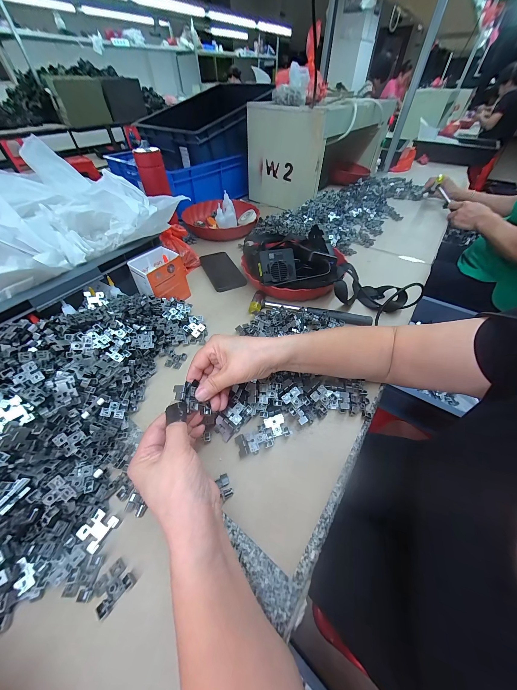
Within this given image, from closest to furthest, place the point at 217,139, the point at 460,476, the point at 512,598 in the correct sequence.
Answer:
the point at 512,598
the point at 460,476
the point at 217,139

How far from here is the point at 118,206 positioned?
16.14 inches

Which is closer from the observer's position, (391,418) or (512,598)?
(512,598)

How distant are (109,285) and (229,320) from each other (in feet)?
0.770

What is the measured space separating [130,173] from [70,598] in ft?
3.511

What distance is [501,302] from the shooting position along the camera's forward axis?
2.419 feet

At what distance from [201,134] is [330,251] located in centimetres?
62.3

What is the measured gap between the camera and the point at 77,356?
31.8 centimetres

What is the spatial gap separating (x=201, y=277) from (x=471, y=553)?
2.334 feet

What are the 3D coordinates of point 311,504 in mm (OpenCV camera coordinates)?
(63, 189, 271)

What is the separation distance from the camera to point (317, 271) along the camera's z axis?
0.505 metres

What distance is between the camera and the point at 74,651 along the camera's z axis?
19.7 centimetres

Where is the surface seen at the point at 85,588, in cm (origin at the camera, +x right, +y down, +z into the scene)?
(-16.7, 23.4, 22.0)

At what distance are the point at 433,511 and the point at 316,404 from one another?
0.282m

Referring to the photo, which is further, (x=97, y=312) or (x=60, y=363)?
(x=97, y=312)

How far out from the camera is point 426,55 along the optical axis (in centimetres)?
131.6

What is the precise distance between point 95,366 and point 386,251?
785 mm

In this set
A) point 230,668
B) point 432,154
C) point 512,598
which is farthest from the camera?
point 432,154

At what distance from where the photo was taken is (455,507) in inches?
14.67

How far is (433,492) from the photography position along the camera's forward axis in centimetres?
39.5

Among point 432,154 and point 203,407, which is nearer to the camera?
point 203,407

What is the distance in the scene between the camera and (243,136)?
32.83 inches

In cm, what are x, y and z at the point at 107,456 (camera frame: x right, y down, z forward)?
(-19.7, 14.5, 29.9)
